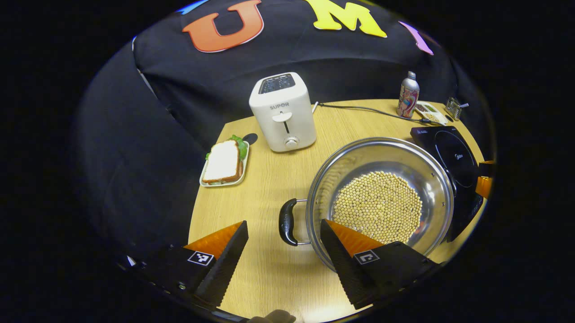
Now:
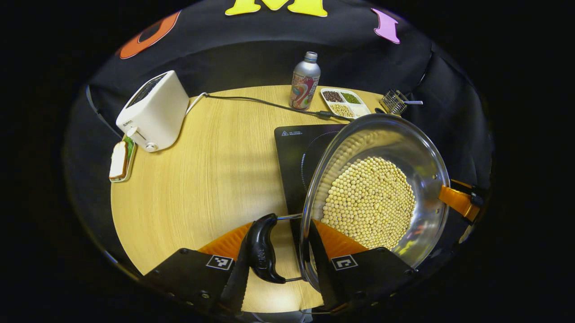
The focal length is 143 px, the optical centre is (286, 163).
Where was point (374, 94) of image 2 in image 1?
[439, 103]
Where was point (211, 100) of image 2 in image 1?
[329, 108]
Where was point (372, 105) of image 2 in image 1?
[442, 112]
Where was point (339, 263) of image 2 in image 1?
on the gripper
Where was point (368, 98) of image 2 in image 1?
[438, 107]
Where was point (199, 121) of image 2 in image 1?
[330, 125]
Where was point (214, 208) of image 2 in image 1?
[384, 199]
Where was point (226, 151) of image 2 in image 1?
hidden
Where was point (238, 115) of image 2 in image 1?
[366, 121]
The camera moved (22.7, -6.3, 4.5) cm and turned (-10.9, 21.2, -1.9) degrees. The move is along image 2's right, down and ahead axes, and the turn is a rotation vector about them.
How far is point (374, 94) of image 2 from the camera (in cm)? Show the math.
Same point in image 1: (439, 103)
Lens distortion: too large to triangulate
Depth by eye ~ 47.1 cm
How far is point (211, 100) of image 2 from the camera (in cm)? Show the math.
Same point in image 1: (329, 108)
Lens distortion: too large to triangulate
Depth by eye ~ 36.8 cm
